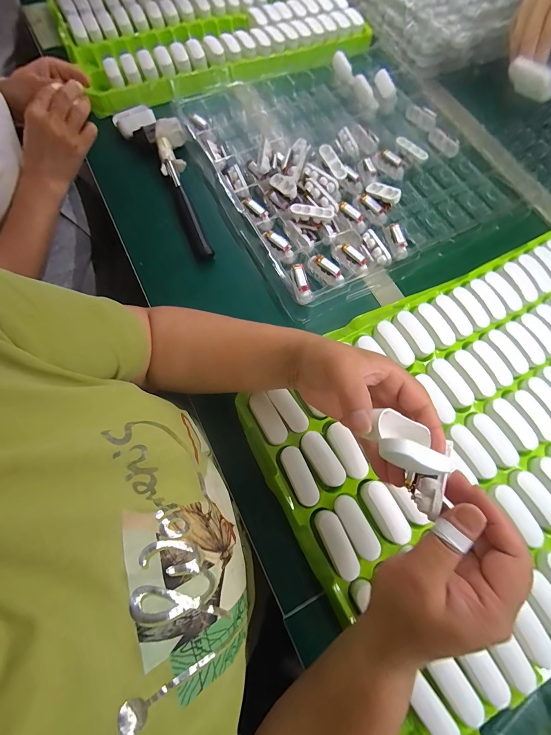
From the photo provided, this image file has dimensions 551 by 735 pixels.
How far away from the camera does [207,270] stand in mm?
473

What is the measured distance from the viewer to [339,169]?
469mm

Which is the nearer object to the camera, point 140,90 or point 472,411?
point 472,411

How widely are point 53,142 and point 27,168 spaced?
4.8 centimetres

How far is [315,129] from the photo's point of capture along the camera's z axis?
51.2 centimetres

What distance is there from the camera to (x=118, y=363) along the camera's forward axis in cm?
28.2

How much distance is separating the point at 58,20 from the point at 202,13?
274 mm

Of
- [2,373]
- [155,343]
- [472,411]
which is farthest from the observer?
[472,411]

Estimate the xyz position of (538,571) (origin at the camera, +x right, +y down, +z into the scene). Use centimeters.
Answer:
(26.5, 20.6, 30.9)

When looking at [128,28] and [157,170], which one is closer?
[157,170]

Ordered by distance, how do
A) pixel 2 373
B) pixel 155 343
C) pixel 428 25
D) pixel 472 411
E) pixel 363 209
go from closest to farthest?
pixel 2 373, pixel 155 343, pixel 472 411, pixel 363 209, pixel 428 25

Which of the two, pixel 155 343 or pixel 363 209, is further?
pixel 363 209

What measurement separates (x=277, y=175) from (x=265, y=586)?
0.603m

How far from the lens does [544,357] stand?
1.300ft

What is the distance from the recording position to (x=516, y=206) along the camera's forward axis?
0.483m

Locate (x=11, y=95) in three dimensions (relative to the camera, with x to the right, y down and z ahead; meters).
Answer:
(-0.402, -0.414, 0.466)

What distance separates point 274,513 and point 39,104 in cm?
66.2

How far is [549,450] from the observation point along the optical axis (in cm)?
36.1

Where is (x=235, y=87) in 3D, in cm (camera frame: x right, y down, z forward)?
(-7.0, -49.1, 53.8)

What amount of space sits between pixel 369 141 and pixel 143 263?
0.434 meters

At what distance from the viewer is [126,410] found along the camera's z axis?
9.53 inches

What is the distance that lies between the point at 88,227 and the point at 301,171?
38.8cm

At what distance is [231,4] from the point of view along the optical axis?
59.8 cm
